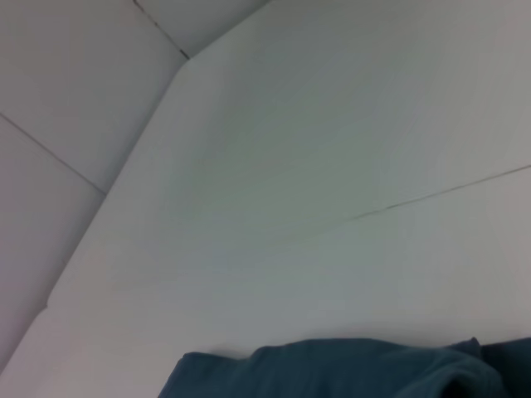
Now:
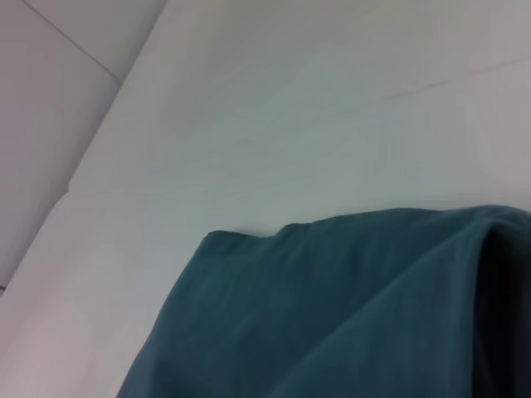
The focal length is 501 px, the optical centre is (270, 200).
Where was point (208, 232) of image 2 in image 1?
[184, 354]
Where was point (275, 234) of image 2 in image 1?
[249, 355]
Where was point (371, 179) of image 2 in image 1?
[339, 301]
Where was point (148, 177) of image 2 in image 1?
[126, 293]
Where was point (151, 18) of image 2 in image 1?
[136, 133]
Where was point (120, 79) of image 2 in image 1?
[105, 191]
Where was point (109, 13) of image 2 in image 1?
[95, 131]
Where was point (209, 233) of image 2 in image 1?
[184, 355]
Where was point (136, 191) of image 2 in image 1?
[114, 308]
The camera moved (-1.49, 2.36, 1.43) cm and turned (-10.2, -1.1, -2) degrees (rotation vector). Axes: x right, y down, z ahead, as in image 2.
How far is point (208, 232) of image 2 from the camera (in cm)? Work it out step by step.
Same point in image 1: (184, 354)
Lens distortion: small
Corrected for the turn = (184, 354) rotated by (10.2, 1.1, 2) degrees = (193, 257)
Parallax in y = 257 - 232 = 25 px
Pixels from centre = 257 - 200 = 57 px
Depth = (focal length * move down - pixels from centre * move ahead) / parallax = (501 * 2.36 - 57 * 1.43) / 25 = (1182.36 - 81.51) / 25 = 1100.85 / 25 = 44.0 cm
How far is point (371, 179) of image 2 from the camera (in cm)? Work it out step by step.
Same point in image 1: (339, 301)
Lens distortion: small
Corrected for the turn = (339, 301) rotated by (10.2, 1.1, 2) degrees = (345, 213)
Parallax in y = 213 - 179 = 34 px
Pixels from centre = 213 - 200 = 13 px
Depth = (focal length * move down - pixels from centre * move ahead) / parallax = (501 * 2.36 - 13 * 1.43) / 34 = (1182.36 - 18.59) / 34 = 1163.77 / 34 = 34.2 cm
